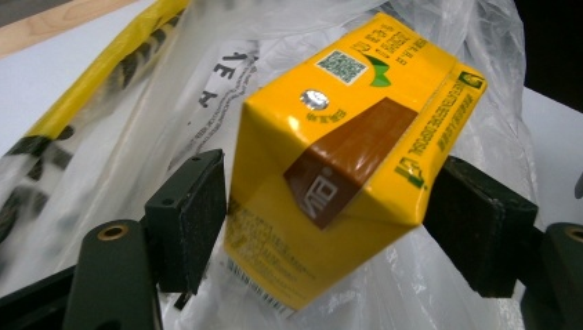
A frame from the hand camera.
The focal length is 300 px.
### More than 400 mm between the camera and the spot at pixel (44, 31)? Write 1 for yes and 0 for no.
0

### More than 400 mm between the camera and the spot at pixel (469, 39)? Write 1 for yes and 0 for no.
0

### More than 90 mm between the camera and the spot at pixel (361, 236)? Write 1 for yes and 0 for no.
0

